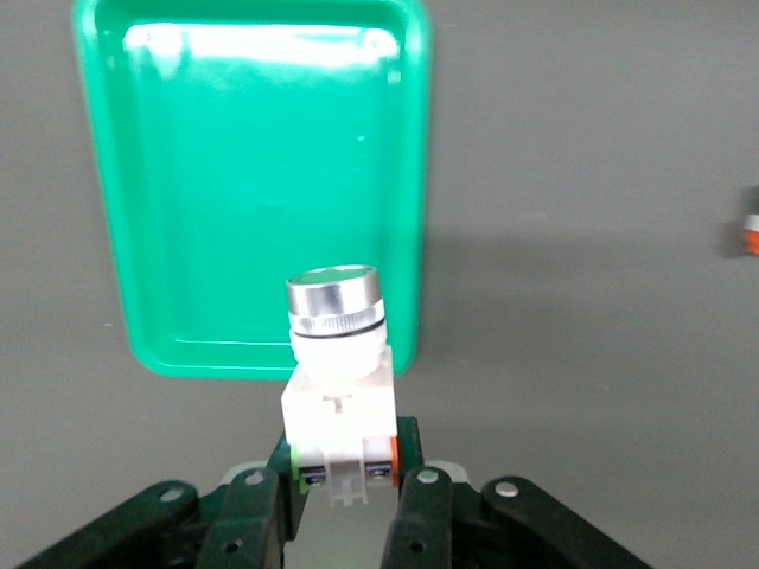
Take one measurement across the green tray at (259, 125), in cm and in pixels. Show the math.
True span ≈ 26.1 cm
Edge pixels: (103, 189), (422, 189)
Apparent span = 422 - 103 = 319 px
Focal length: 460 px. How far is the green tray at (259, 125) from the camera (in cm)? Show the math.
Distance from the camera = focal length * true span / apparent span = 460 * 26.1 / 319 = 37.6 cm
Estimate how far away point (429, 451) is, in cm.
49.9
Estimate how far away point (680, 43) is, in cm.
36.6
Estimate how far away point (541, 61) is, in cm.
37.0
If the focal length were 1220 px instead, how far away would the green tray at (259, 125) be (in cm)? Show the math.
Distance from the camera = focal length * true span / apparent span = 1220 * 26.1 / 319 = 99.8 cm
